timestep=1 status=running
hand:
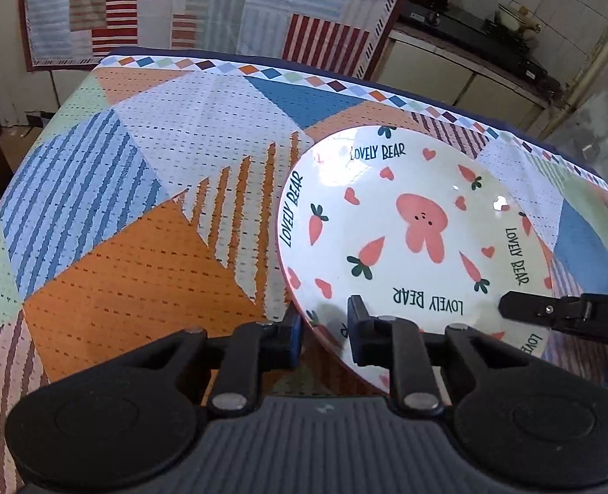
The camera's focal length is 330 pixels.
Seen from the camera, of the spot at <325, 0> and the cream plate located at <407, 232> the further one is the spot at <325, 0>.
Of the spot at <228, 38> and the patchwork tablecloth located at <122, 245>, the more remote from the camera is the spot at <228, 38>.
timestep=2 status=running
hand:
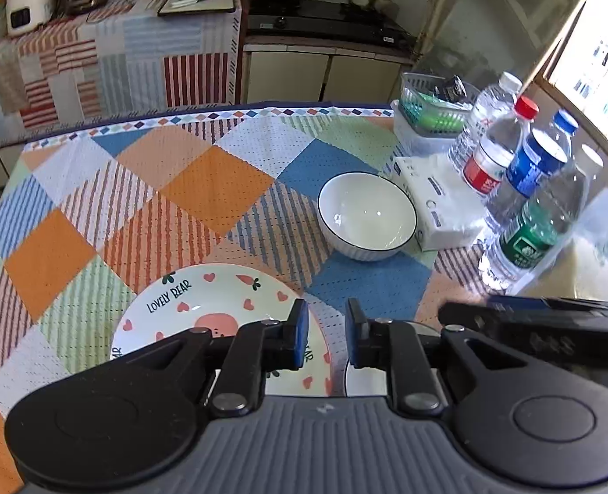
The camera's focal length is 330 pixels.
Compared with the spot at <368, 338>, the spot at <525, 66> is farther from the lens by 49 centimeters.
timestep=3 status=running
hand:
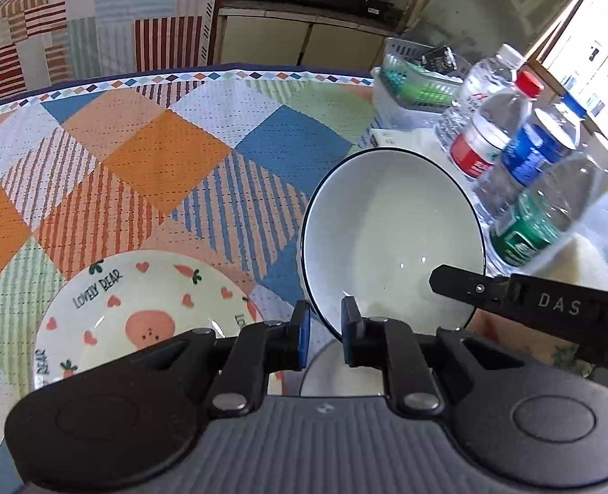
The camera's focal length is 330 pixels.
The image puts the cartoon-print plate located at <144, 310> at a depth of 24 centimeters.
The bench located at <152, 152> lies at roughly 35 centimeters from the camera.
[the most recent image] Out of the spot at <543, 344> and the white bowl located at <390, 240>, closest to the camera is the white bowl located at <390, 240>.
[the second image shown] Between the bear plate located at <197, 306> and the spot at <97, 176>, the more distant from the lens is the spot at <97, 176>.
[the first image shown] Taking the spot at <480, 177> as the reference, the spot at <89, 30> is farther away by 52 centimeters.
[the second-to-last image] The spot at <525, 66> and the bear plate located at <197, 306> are 89 centimeters apart.
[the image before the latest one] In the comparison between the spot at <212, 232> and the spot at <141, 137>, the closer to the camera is the spot at <212, 232>.
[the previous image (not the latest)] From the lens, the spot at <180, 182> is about 43 centimeters away.
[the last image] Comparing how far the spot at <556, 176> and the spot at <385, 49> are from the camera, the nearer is the spot at <556, 176>.
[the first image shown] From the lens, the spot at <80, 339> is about 14 centimeters away.
